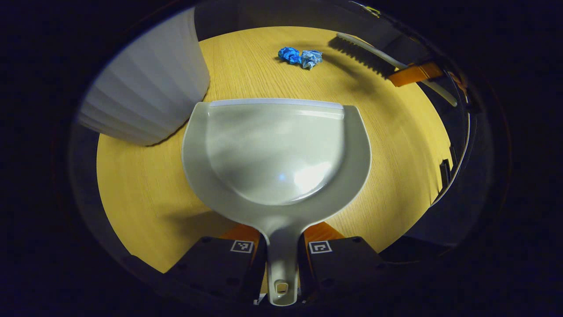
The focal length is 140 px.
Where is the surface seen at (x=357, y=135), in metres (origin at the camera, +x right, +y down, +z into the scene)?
(0.092, -0.035, 0.149)

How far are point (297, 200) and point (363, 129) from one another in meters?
0.12

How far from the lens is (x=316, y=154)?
16.0cm

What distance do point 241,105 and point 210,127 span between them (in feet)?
0.16

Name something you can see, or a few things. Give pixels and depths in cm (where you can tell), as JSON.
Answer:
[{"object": "small broom", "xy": [358, 49]}, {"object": "wooden table", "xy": [145, 193]}, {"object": "white ribbed garbage bin", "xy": [147, 95]}, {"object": "crumpled blue paper trash", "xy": [296, 58], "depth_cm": 18.7}, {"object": "grey dustpan", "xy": [276, 150], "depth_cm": 16.0}]

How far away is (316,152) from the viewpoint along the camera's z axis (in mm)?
161

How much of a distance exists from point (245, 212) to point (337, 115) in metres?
0.17

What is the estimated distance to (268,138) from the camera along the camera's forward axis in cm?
16.1

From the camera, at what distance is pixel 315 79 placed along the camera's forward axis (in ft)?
0.66

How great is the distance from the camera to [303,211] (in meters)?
0.13

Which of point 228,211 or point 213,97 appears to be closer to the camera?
point 228,211

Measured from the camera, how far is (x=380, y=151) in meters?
0.18

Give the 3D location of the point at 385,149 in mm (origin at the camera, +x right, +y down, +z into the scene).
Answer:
(171, -23, 184)

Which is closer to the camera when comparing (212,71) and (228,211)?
(228,211)

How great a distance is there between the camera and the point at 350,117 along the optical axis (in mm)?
158

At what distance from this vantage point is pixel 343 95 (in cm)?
19.7

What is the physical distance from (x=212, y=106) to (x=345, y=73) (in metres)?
0.26
